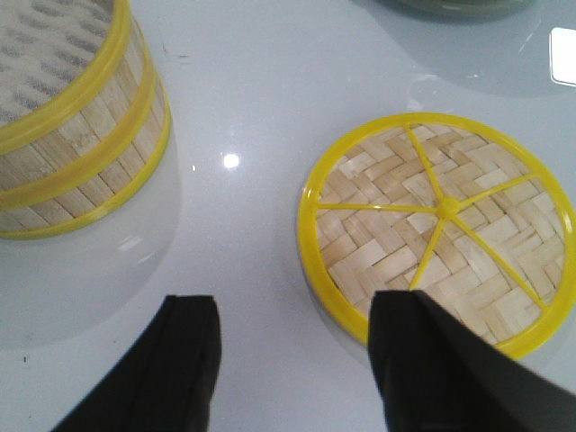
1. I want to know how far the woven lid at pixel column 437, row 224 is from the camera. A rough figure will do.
It's roughly 33 centimetres from the lens.
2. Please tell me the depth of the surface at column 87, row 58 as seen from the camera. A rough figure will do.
32 centimetres.
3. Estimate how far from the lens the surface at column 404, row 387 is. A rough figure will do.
Somewhere near 8 centimetres.
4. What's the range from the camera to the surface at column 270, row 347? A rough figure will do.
Estimated at 33 centimetres.
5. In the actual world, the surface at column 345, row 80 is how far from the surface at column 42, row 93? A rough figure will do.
Roughly 27 centimetres.
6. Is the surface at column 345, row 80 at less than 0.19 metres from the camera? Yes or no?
no
